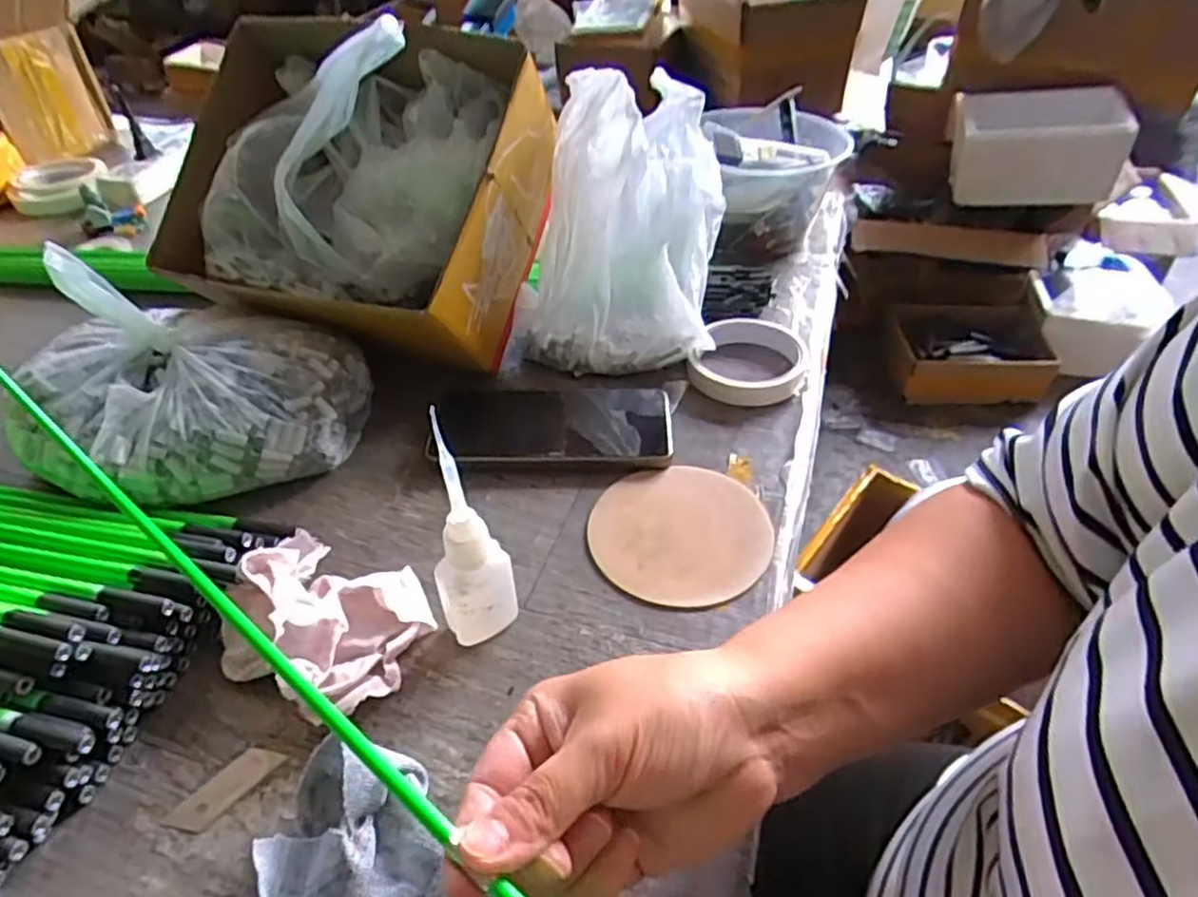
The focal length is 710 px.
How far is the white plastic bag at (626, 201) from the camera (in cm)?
54.3
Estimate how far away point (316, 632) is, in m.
0.340
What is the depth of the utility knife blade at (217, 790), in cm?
32.0
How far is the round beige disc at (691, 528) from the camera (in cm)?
43.1
